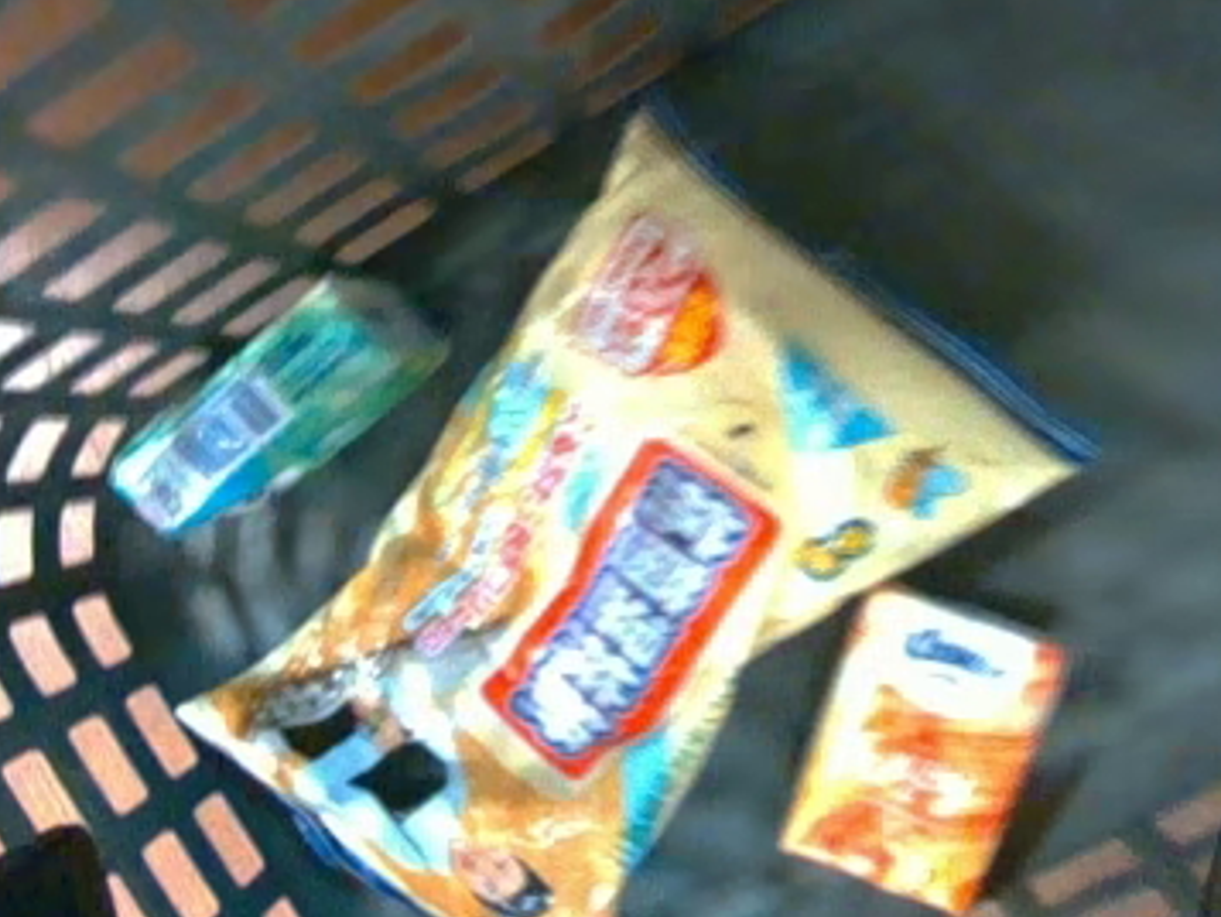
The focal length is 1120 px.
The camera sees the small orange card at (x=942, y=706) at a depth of 27.8 cm.
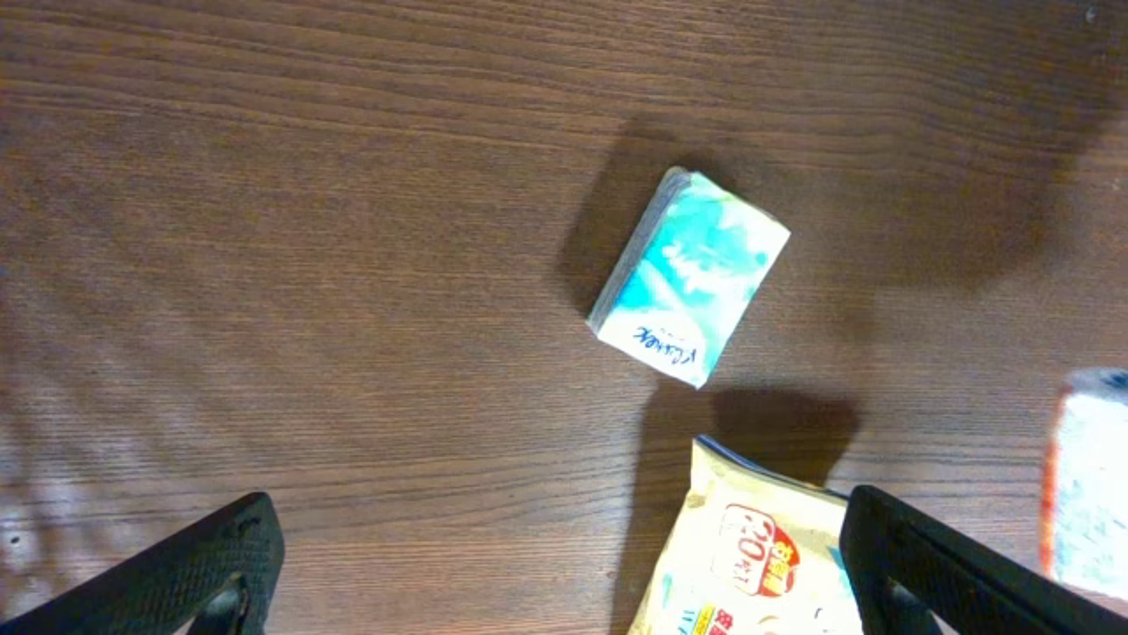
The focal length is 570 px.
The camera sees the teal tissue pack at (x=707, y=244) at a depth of 22.2 cm.
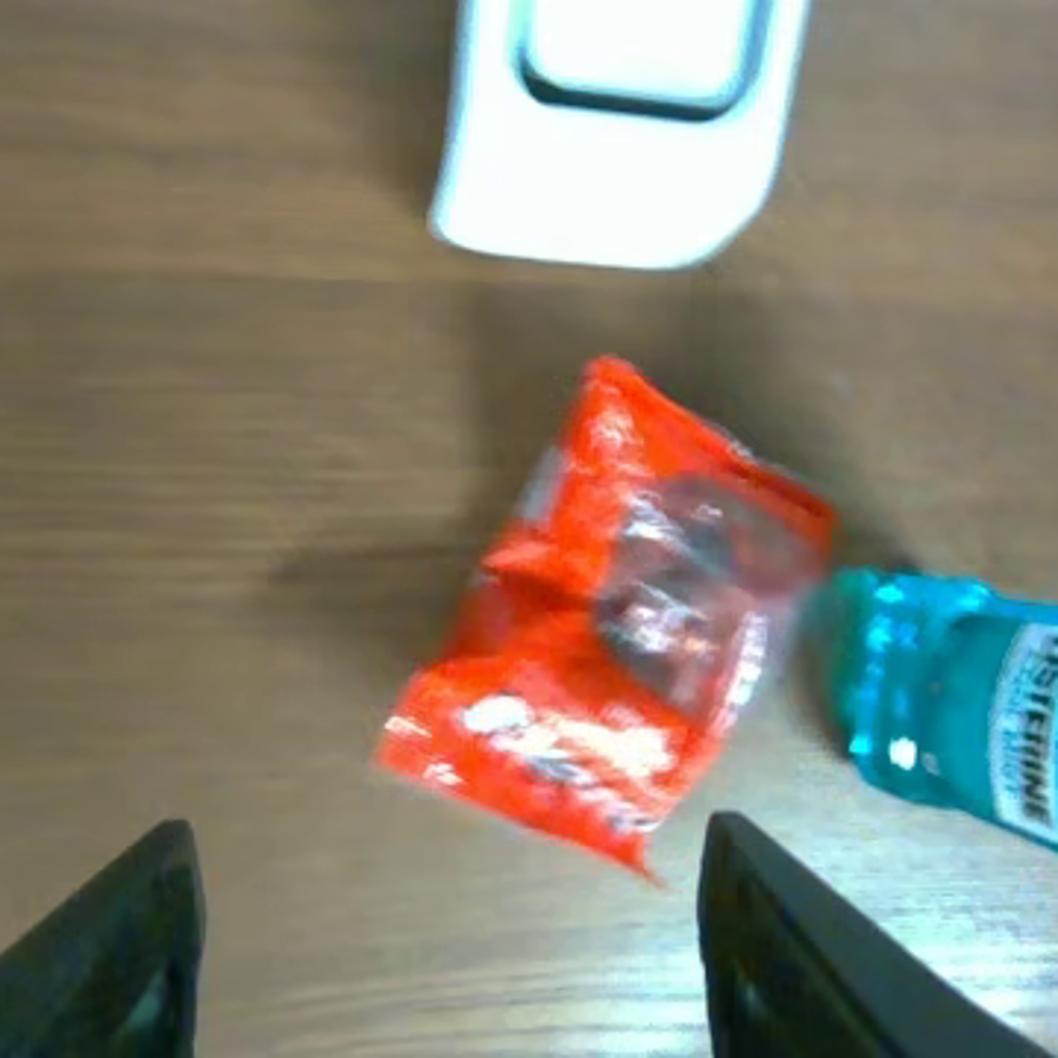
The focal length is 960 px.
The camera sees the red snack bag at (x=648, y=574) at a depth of 28.7 cm.
